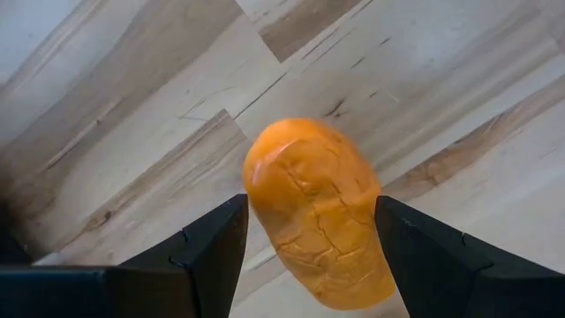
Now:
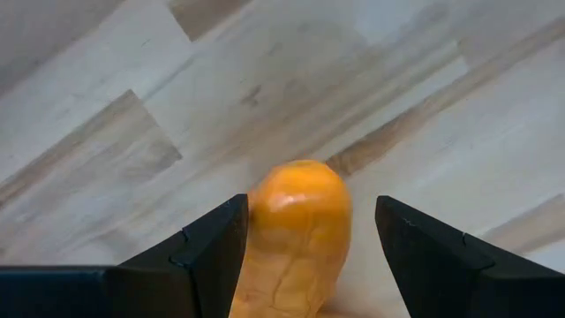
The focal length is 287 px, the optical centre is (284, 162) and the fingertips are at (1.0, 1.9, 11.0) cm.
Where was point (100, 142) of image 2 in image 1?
[196, 157]
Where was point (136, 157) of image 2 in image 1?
[226, 170]
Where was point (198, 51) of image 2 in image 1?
[285, 71]
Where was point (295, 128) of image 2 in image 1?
[379, 138]
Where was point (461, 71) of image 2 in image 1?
[561, 70]
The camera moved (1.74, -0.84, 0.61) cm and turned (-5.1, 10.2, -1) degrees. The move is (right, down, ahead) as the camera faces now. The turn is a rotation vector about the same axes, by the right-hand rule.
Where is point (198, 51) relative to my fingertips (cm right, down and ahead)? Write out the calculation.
Same point in image 1: (285, 71)
Lens distortion: small
Without the rotation = (285, 71) rotated by (5.1, -10.2, 1) degrees = (234, 40)
Shift in x = 234 − 198 = 36 px
Pixels from centre = 234 − 284 = -50 px
Depth = (focal length × move right − pixels from centre × move ahead) ÷ shift = (287 × 1.74 − (-50) × 0.61) ÷ 36 = (499.38 − (-30.5)) ÷ 36 = 529.88 ÷ 36 = 14.7 cm
Right of the camera = (x − centre x) × depth ÷ focal length = (198 − 284) × 14.7 ÷ 287 = -4.4 cm
Down from the camera = (y − centre y) × depth ÷ focal length = (51 − 162) × 14.7 ÷ 287 = -5.7 cm
Offset = (right, down, depth) − fingertips = (-4.4, -5.7, 14.7) − (1.0, 1.9, 11.0) = (-5.4, -7.6, 3.7) cm
Would the fingertips close on that exact spot? no
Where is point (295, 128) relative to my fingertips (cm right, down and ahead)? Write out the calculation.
Same point in image 1: (379, 138)
Lens distortion: small
Without the rotation = (379, 138) rotated by (5.1, -10.2, 1) degrees = (326, 115)
Shift in x = 326 − 295 = 31 px
Pixels from centre = 326 − 284 = 42 px
Depth = (focal length × move right − pixels from centre × move ahead) ÷ shift = (287 × 1.74 − 42 × 0.61) ÷ 31 = (499.38 − 25.62) ÷ 31 = 473.76 ÷ 31 = 15.3 cm
Right of the camera = (x − centre x) × depth ÷ focal length = (295 − 284) × 15.3 ÷ 287 = 0.6 cm
Down from the camera = (y − centre y) × depth ÷ focal length = (128 − 162) × 15.3 ÷ 287 = -1.8 cm
Offset = (right, down, depth) − fingertips = (0.6, -1.8, 15.3) − (1.0, 1.9, 11.0) = (-0.4, -3.7, 4.3) cm
Would the fingertips close on that exact spot? no
